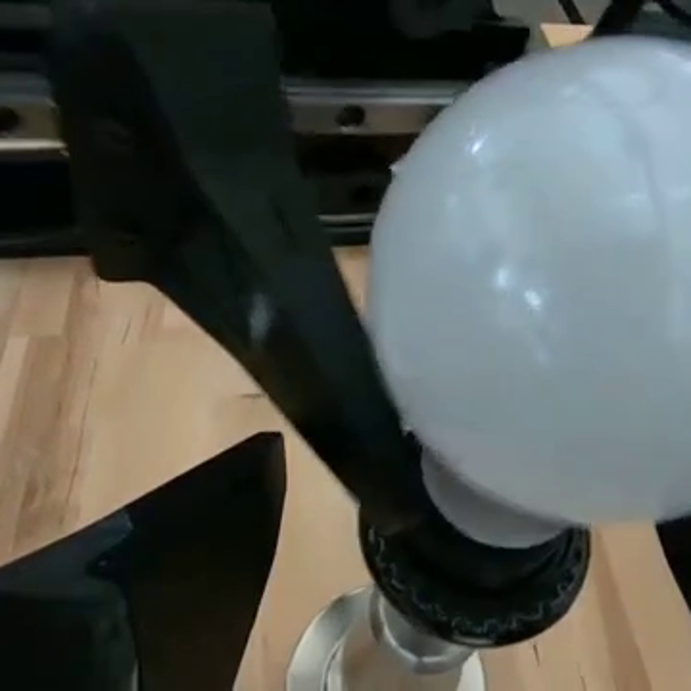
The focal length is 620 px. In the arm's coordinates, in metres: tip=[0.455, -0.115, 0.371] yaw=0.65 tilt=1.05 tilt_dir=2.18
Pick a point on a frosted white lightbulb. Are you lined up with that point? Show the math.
Frosted white lightbulb: at (686, 262)
Where the gripper would land if lowered vertically: (469, 454)
Offset right in the image ≈ 0.014 m
Offset up in the image ≈ -0.008 m (measured in the arm's xy plane; from this camera angle, the point appears above the landing spot)
Image right, in the arm's axes = (cos(yaw), sin(yaw)) = (cos(0.65), sin(0.65)) = (0.796, 0.605)
Image up, in the arm's axes = (-sin(yaw), cos(yaw)) = (-0.605, 0.796)
Move = offset right × image right + offset up × image up = 0.014 × (0.796, 0.605) + (-0.008) × (-0.605, 0.796) = (0.016, 0.002) m
Target = tip + move = (0.455, -0.115) + (0.016, 0.002) = (0.471, -0.113) m
Length of the move = √(0.016² + 0.002²) = 0.016 m
Lined up (within 0.02 m)? 0.016 < 0.02, so yes
